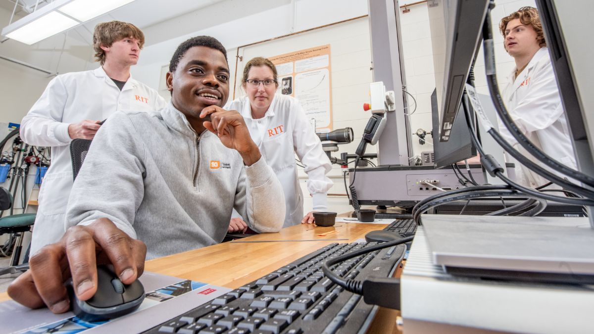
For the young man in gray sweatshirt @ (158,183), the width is 16 inches.
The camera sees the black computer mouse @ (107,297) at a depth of 13 inches.
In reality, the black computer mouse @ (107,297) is 2 inches wide.
